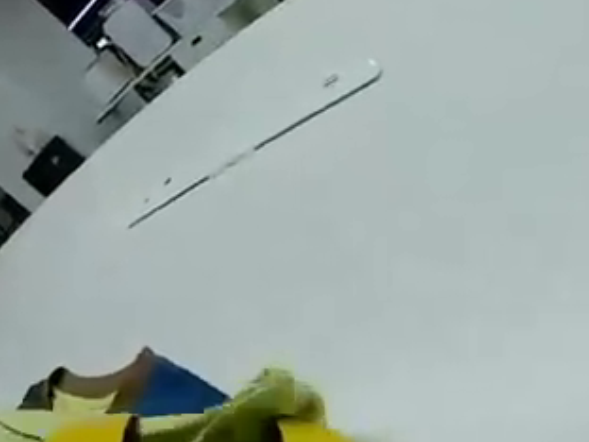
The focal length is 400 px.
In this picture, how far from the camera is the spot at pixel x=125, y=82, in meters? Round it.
2.14 metres
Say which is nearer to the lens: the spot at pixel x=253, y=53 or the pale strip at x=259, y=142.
The pale strip at x=259, y=142
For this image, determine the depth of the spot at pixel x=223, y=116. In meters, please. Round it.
0.46 metres
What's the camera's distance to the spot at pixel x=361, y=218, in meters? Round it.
0.20 metres
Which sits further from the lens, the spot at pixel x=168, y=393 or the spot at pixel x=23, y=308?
The spot at pixel x=23, y=308
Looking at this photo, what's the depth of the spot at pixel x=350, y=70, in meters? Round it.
0.33 metres
